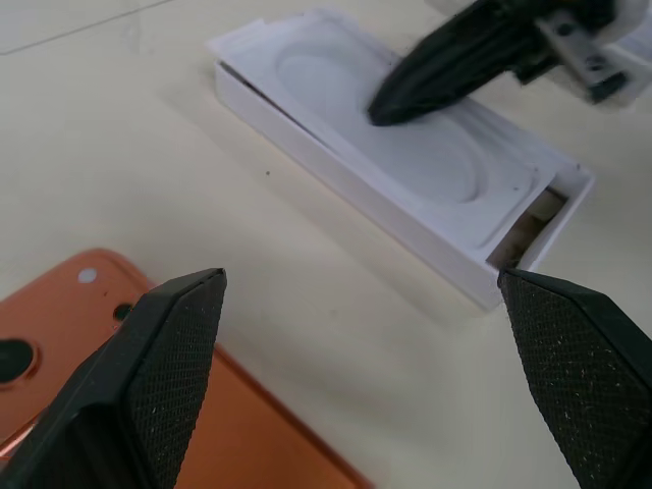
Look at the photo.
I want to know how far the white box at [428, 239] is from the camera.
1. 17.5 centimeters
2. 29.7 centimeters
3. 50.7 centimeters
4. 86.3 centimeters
1

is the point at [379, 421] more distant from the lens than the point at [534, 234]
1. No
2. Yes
1

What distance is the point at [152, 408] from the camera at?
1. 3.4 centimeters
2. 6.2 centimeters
2

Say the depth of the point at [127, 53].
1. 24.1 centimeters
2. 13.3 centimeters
1

